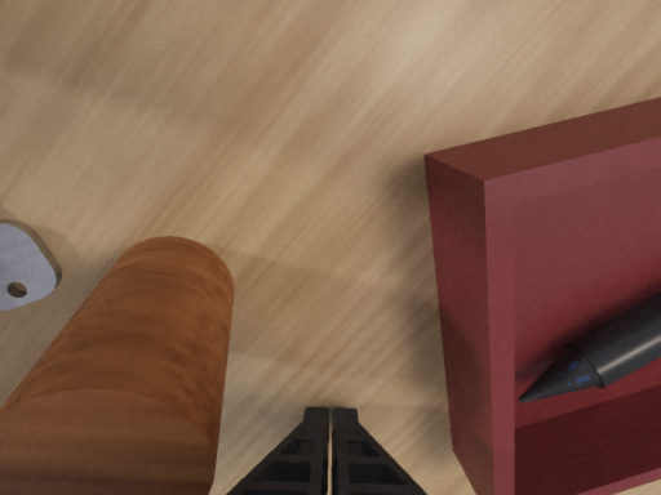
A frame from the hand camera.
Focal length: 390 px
Query: Of point <633, 105> and point <85, 56>, which has the smaller depth?
A) point <633, 105> B) point <85, 56>
Result: B
Query: Range to point <487, 444>?
A) 4.9cm B) 10.2cm
Result: B
Query: Say the depth of the cylinder seen at <128, 383>.
A) 4.9cm B) 2.1cm C) 3.2cm D) 7.4cm
Result: A
Query: What's the distance to point <65, 262> from the camera position?
A) 4.7cm B) 9.0cm
Result: B
